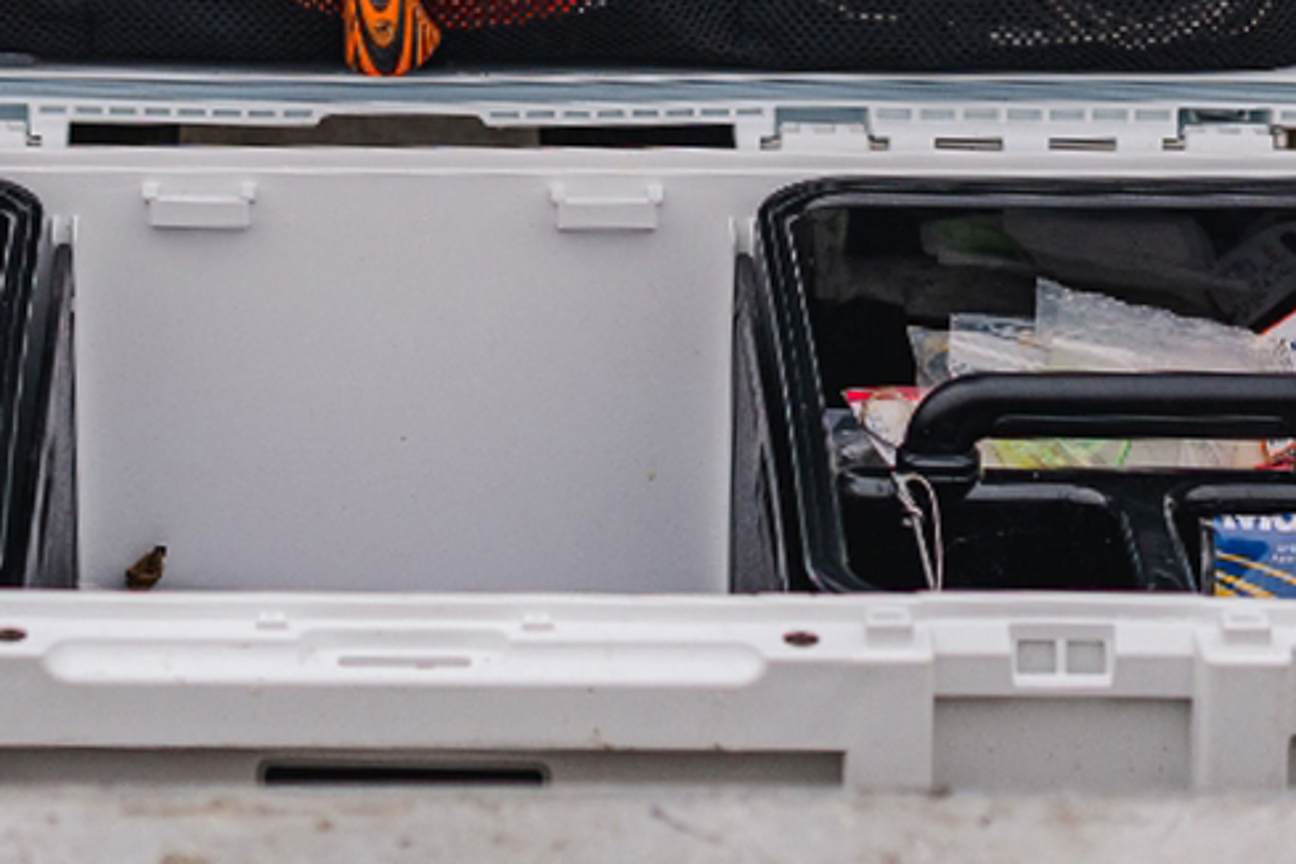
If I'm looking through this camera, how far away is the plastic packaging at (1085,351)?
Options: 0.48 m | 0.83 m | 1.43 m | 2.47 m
1.43 m

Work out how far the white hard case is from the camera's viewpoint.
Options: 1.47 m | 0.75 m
1.47 m

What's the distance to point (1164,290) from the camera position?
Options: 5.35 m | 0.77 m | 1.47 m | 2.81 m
1.47 m

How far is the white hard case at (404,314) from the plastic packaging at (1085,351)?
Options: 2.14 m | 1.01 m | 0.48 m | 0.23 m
0.23 m

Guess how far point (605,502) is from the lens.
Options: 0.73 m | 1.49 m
1.49 m

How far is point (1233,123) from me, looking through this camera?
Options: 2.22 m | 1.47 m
1.47 m

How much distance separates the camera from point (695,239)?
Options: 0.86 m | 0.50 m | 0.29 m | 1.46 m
1.46 m

